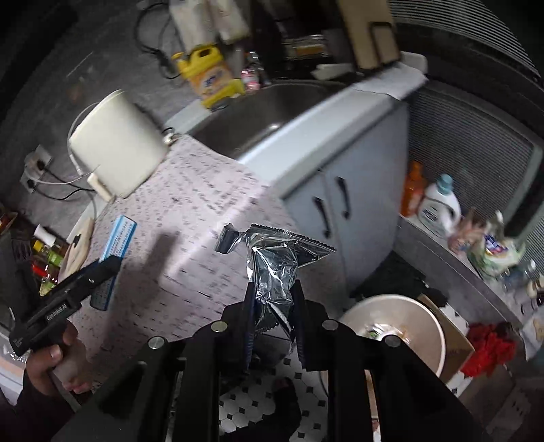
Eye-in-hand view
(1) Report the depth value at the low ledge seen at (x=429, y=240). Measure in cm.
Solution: 66.0 cm.
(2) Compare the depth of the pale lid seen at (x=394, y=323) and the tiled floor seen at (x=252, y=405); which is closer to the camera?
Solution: The pale lid.
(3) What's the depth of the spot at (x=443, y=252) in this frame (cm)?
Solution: 61.1 cm.
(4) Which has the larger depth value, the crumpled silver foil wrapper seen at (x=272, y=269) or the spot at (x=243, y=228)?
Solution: The spot at (x=243, y=228).
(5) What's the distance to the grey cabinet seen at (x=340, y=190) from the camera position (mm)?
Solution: 386 mm.
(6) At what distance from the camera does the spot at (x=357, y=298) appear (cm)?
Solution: 97.0 cm.
